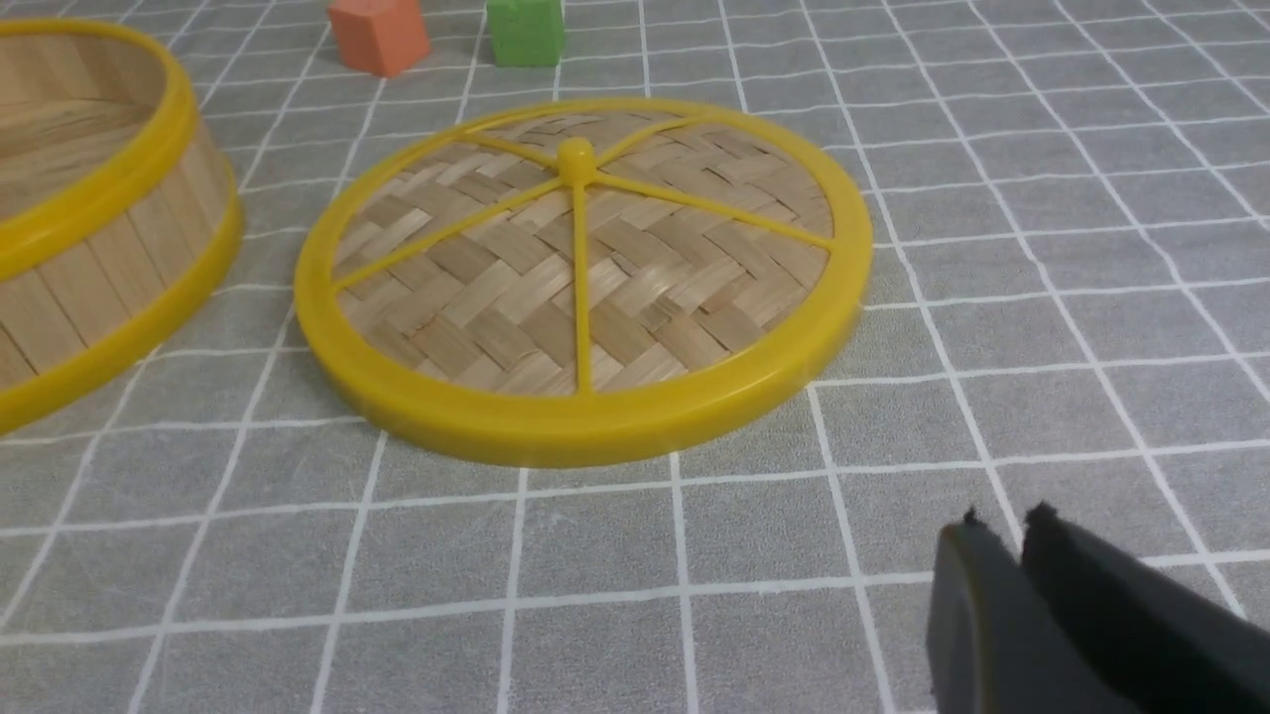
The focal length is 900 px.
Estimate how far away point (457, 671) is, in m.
0.243
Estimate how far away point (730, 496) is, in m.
0.280
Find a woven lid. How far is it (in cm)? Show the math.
Pixel: (707, 206)
Endpoints: (334, 270), (832, 235)
Span in the image = √((832 - 334)² + (270 - 235)²) = 499 px
Actual span ≈ 19.1 cm
Distance from the camera = focal length × actual span / span in the image = 900 × 19.1 / 499 = 34.4 cm
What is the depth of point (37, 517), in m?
0.293
